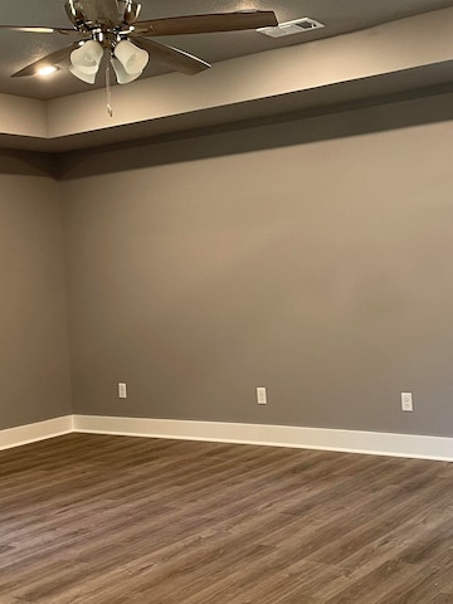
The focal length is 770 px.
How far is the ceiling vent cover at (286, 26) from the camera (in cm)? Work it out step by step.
Edges: (261, 33), (319, 21)
Actual size ≈ 33.9 cm
Apparent size = √((319 − 261)² + (33 − 21)²) = 59 px
Depth = focal length × actual size ÷ apparent size = 770 × 33.9 ÷ 59 = 442.4 cm
